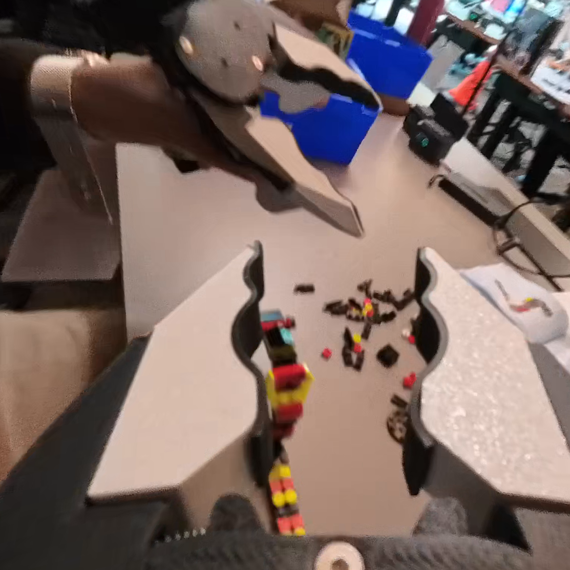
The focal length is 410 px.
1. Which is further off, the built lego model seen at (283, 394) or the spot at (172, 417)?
built lego model seen at (283, 394)
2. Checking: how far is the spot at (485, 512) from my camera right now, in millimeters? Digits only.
61
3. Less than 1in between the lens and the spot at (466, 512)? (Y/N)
N
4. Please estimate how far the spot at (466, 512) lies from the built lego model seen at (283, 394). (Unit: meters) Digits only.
0.199
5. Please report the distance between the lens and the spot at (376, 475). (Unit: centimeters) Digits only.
30.7
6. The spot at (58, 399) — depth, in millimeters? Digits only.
368
